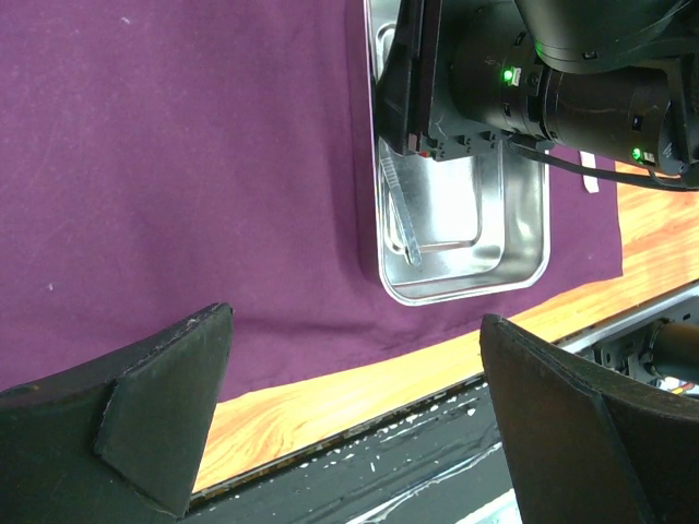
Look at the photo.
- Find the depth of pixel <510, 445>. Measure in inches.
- 4.6 inches
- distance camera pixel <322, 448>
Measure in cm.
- 33.0 centimeters
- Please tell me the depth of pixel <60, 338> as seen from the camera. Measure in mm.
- 244 millimeters
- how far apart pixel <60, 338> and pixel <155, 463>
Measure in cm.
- 19.5 centimeters
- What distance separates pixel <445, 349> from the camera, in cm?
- 36.8 centimeters
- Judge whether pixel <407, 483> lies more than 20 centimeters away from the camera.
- yes
